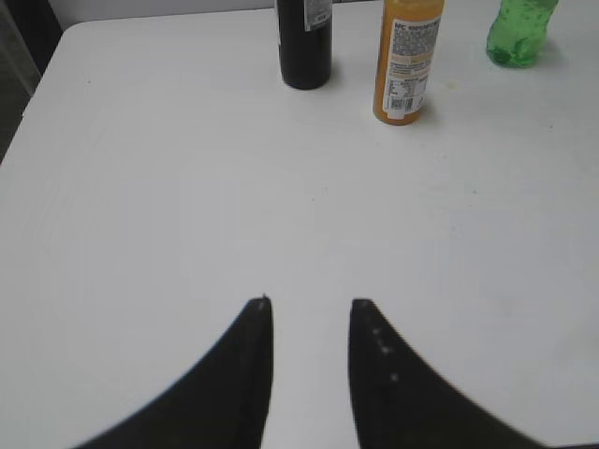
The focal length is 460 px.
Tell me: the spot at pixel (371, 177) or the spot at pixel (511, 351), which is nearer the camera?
spot at pixel (511, 351)
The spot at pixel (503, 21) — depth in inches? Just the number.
20.2
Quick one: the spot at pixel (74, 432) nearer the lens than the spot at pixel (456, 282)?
yes
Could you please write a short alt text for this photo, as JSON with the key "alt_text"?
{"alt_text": "A gripper's dark jaws over a mostly empty pale surface, with items partly in view along the far edge."}
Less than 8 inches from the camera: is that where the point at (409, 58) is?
no
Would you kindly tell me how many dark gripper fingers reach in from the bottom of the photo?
There are two gripper fingers.
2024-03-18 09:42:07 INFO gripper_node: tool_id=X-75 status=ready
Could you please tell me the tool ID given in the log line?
The tool ID is X-75.
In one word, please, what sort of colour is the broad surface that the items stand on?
White
